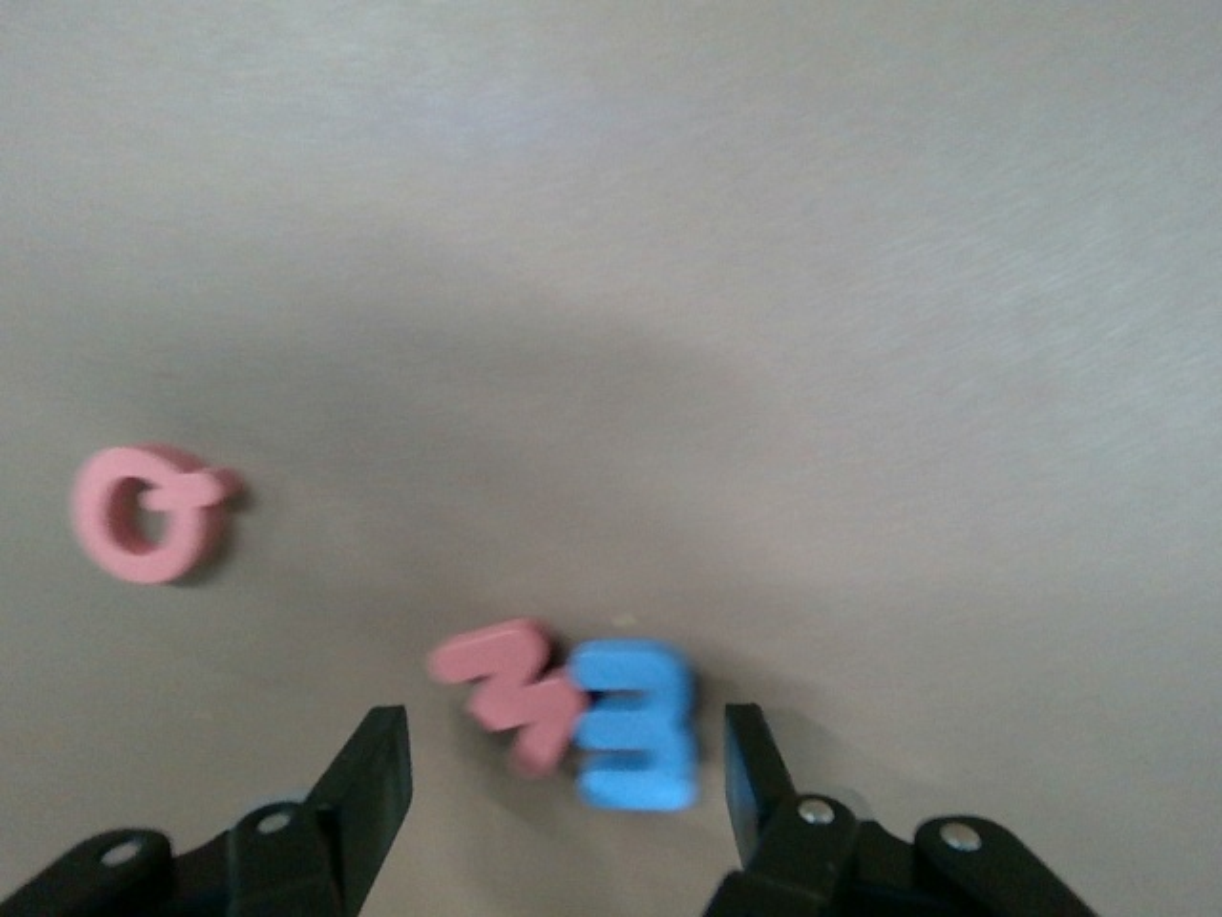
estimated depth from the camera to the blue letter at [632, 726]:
157 mm
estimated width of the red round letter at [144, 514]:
35 mm
